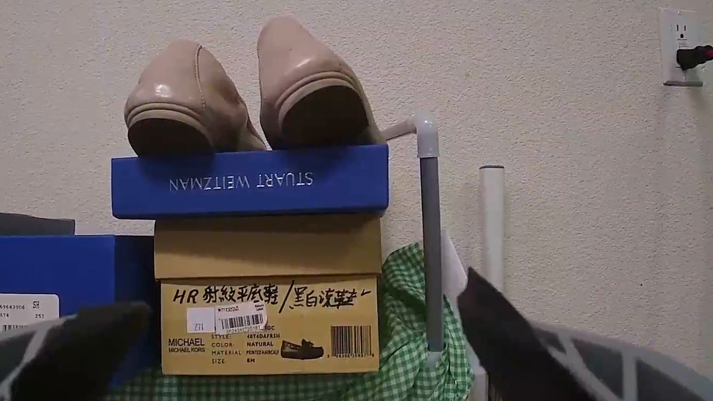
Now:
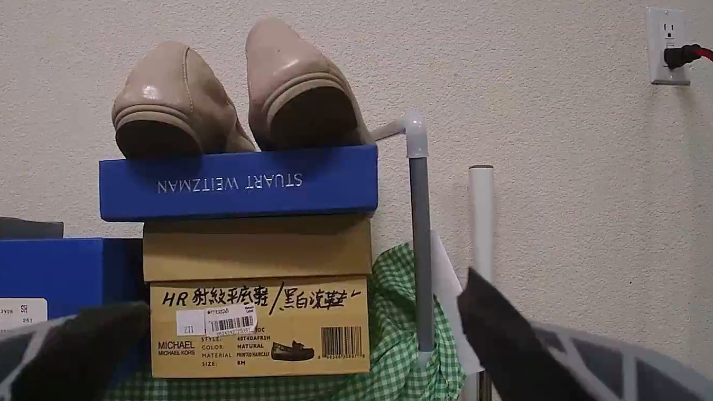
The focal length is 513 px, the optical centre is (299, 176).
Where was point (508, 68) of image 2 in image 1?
[519, 68]
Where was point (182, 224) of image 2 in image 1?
[193, 222]
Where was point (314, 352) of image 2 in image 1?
[323, 350]
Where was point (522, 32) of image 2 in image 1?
[534, 32]
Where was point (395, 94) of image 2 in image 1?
[405, 94]
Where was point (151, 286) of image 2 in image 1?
[162, 283]
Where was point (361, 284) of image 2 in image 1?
[371, 283]
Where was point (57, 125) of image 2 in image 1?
[69, 122]
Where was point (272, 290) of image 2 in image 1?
[282, 289]
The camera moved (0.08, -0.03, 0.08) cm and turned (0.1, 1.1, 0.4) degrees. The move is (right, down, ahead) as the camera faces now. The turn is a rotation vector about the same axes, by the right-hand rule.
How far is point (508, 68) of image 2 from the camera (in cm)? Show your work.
In image 1: (519, 68)
Lens distortion: small
Corrected for the turn = (519, 68) rotated by (-0.1, -1.1, -0.4) degrees = (507, 68)
Parallax in x = 507 − 508 = -1 px, too small to triangulate
Depth by eye ≈ 67.3 cm
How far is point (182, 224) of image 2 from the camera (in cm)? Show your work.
In image 1: (193, 222)
Lens distortion: small
Corrected for the turn = (193, 222) rotated by (-0.1, -1.1, -0.4) degrees = (183, 224)
Parallax in x = 183 − 182 = 1 px, too small to triangulate
Depth by eye ≈ 31.9 cm
